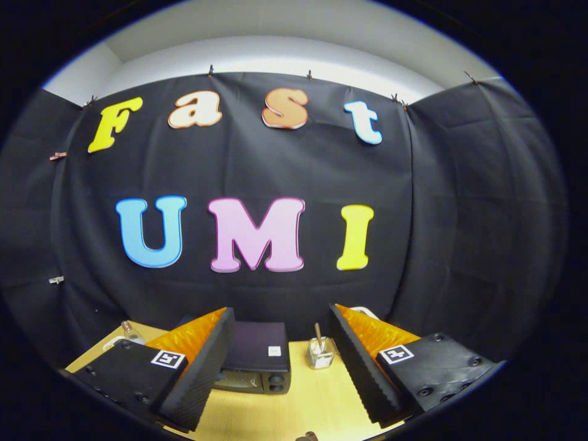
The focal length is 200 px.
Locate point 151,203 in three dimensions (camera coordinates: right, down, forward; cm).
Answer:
(-58.9, -8.8, 68.3)

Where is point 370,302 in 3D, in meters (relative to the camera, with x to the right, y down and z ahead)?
(0.399, 0.475, 0.902)

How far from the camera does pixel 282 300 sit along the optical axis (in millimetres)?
803

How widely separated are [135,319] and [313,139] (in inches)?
52.23

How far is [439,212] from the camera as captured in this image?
34.92 inches

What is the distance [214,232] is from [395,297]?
1015 mm

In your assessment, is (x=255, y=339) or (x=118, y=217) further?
(x=118, y=217)

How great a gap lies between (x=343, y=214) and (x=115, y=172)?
42.90 inches

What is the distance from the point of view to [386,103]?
3.117 feet

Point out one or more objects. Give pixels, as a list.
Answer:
- small glass jar [321, 354]
- toaster oven [256, 361]
- tabletop [313, 398]

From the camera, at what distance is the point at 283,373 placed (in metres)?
0.324

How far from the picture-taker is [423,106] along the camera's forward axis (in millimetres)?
888

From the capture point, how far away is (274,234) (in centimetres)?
79.4

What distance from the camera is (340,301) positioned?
33.99 inches

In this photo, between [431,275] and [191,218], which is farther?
[431,275]

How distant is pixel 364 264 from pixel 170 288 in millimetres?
889

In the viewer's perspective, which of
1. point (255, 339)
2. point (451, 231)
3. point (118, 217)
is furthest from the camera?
point (451, 231)

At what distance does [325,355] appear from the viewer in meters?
0.467
